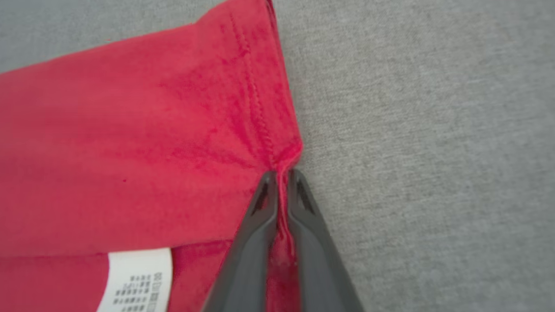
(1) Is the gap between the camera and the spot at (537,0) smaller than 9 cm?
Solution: no
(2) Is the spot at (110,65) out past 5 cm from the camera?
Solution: yes
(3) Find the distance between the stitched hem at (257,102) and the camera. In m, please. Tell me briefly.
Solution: From the lens, the stitched hem at (257,102) is about 0.100 m away.
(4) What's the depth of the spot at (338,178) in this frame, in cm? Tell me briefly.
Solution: Along the camera's viewing axis, the spot at (338,178) is 9.8 cm out.
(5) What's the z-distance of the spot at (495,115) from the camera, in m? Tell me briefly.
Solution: The spot at (495,115) lies at roughly 0.099 m from the camera.
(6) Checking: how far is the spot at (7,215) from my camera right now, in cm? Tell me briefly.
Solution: From the lens, the spot at (7,215) is about 10.3 cm away.
